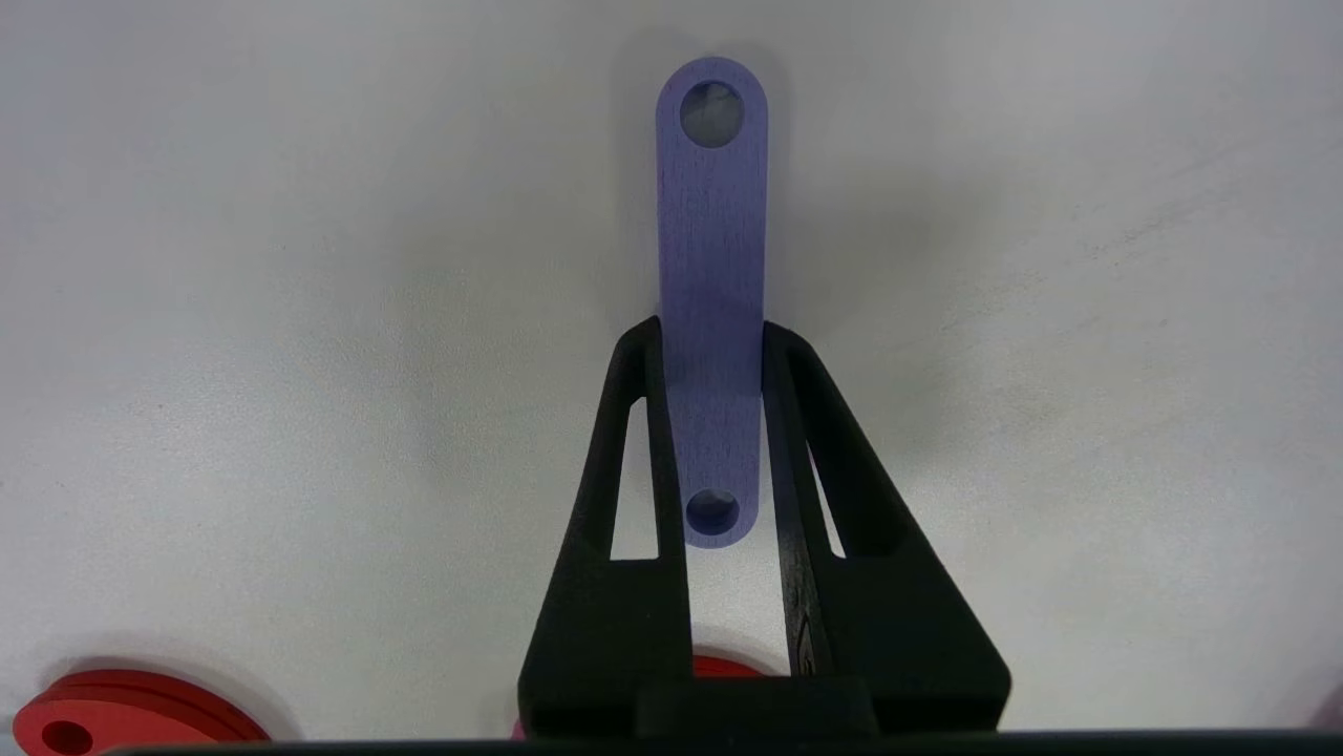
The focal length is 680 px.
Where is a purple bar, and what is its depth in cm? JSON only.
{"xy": [711, 210], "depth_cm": 10.5}
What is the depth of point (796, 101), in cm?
11.4
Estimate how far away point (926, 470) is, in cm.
13.7
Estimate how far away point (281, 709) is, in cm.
14.9
